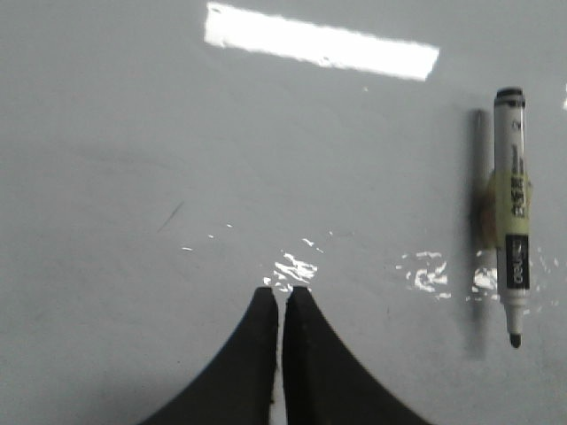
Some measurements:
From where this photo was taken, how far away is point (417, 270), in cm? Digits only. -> 23.9
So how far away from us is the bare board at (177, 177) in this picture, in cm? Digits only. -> 20.7
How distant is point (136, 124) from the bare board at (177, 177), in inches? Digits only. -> 1.2
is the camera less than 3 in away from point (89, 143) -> No
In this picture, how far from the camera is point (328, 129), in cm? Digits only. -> 22.9
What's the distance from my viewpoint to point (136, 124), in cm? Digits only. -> 20.3
